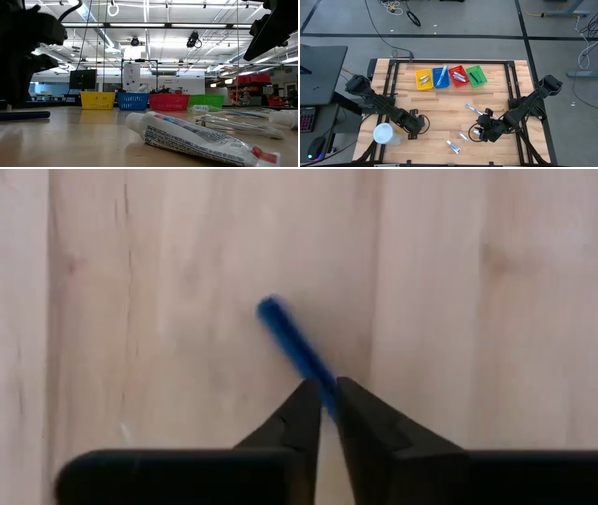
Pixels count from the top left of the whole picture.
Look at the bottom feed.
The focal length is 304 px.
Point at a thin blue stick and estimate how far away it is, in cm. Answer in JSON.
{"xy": [292, 339], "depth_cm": 12.6}
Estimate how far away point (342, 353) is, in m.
0.132
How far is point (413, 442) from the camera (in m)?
0.061
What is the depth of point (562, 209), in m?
0.134
